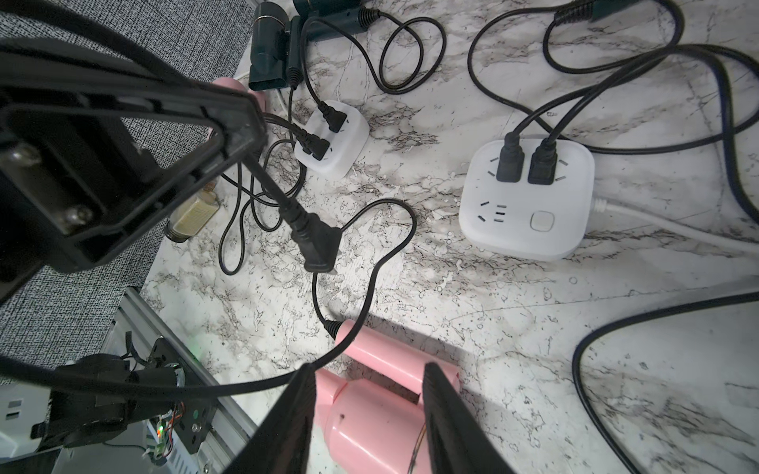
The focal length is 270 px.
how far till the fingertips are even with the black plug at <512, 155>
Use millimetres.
About 158 mm.
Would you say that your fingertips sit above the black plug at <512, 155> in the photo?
No.
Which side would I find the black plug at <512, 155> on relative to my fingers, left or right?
Right.
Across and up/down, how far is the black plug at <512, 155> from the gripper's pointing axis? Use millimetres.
Right: 115 mm / up: 42 mm.
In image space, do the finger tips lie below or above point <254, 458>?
Above.
